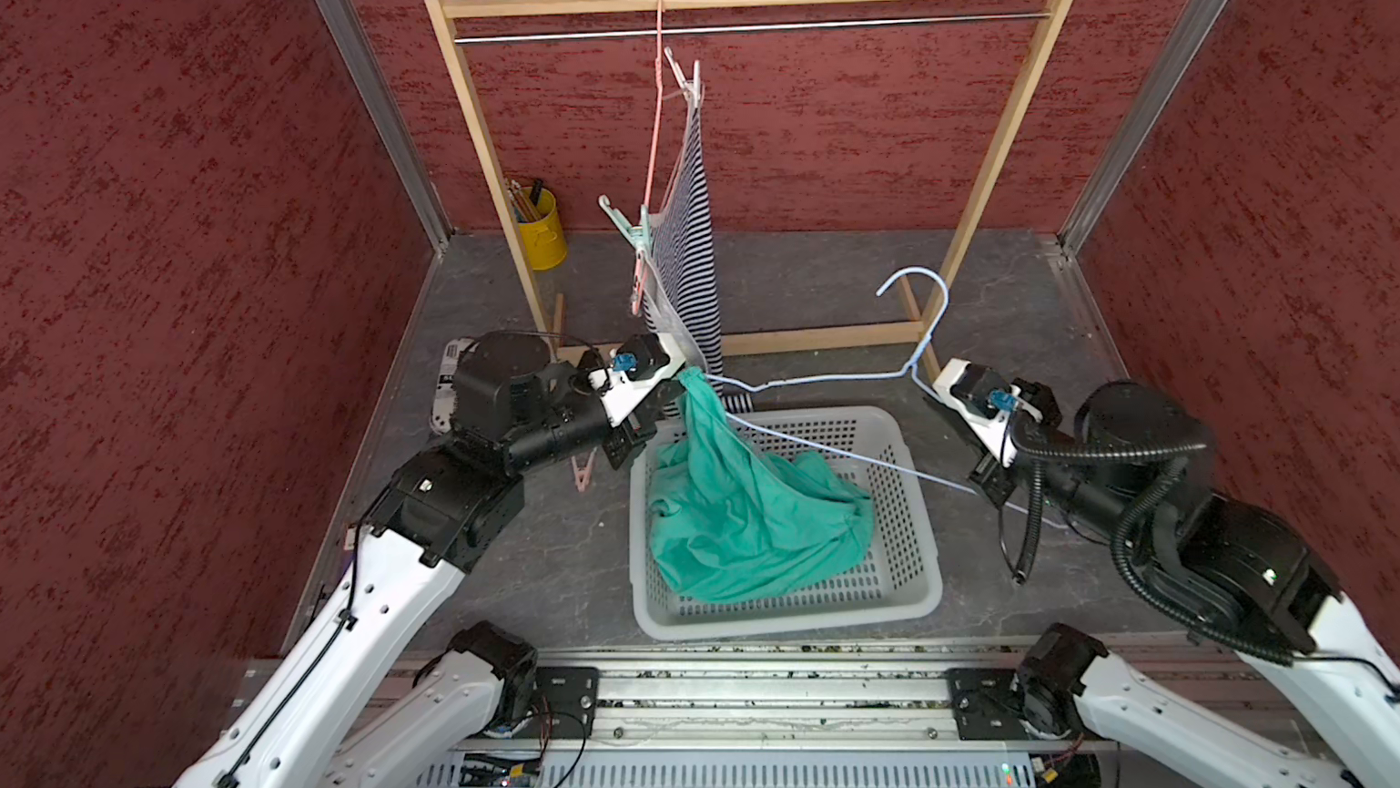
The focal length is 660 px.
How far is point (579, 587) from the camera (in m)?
0.842
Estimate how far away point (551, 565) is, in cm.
85.8
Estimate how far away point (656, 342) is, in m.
0.551
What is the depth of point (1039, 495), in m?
0.509
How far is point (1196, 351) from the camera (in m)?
0.957
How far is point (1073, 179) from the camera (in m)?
1.170
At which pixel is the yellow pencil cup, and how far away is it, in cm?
(545, 249), 112.3 cm
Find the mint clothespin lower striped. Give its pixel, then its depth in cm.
(640, 236), 60.7 cm
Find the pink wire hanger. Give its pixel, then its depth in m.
(637, 286), 0.595 m
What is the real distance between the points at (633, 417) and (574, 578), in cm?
38.3
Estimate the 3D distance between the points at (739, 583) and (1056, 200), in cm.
88.1
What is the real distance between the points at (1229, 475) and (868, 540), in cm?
49.7
